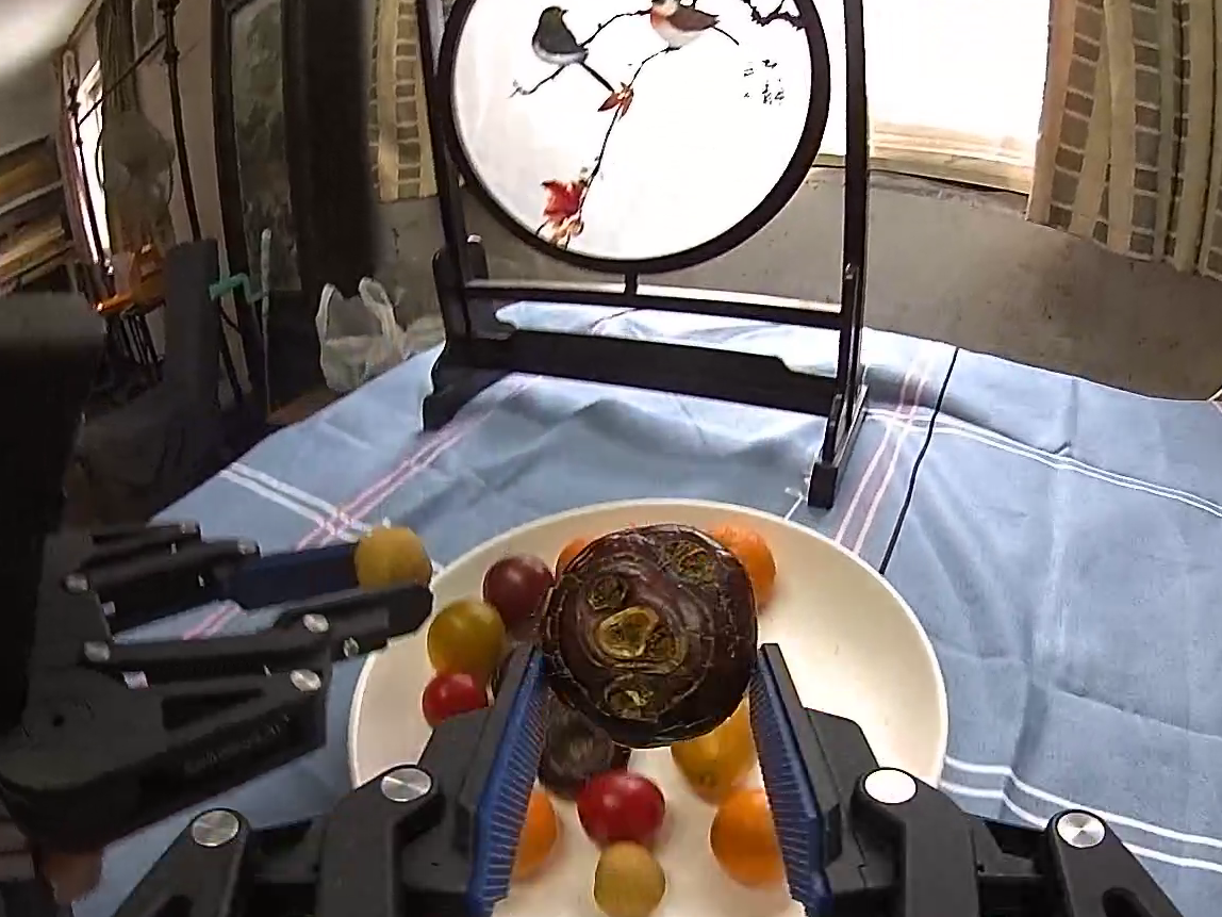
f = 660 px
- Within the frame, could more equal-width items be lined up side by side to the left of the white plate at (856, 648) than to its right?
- Yes
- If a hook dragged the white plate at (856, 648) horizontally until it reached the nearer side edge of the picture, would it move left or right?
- Right
